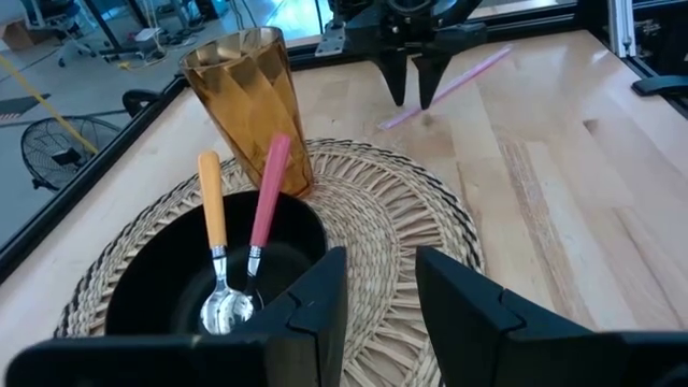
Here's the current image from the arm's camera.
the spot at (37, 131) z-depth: 146.3 centimeters
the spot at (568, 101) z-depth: 41.9 centimeters
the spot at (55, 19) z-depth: 432.3 centimeters
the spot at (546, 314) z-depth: 6.4 centimeters
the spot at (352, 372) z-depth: 23.5 centimeters
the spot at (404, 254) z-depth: 29.7 centimeters
